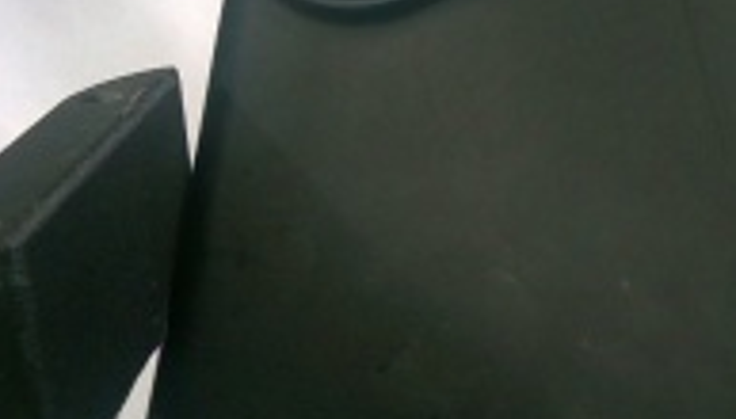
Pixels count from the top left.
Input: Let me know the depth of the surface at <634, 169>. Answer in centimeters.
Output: The camera is 7.9 cm from the surface at <634, 169>.
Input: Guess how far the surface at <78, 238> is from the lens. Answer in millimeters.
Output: Roughly 67 mm from the viewpoint.
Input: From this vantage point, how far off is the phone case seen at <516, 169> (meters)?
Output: Depth: 0.080 m.
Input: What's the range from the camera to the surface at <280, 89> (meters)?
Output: Somewhere near 0.084 m.
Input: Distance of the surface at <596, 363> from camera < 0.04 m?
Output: no
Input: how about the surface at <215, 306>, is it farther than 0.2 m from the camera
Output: no
